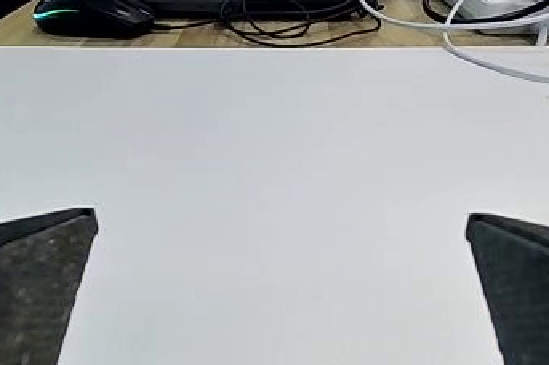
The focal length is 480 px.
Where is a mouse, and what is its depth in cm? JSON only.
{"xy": [80, 10], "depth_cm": 46.3}
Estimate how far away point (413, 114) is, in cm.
31.9
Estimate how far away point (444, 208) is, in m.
0.238
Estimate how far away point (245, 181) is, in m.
0.261
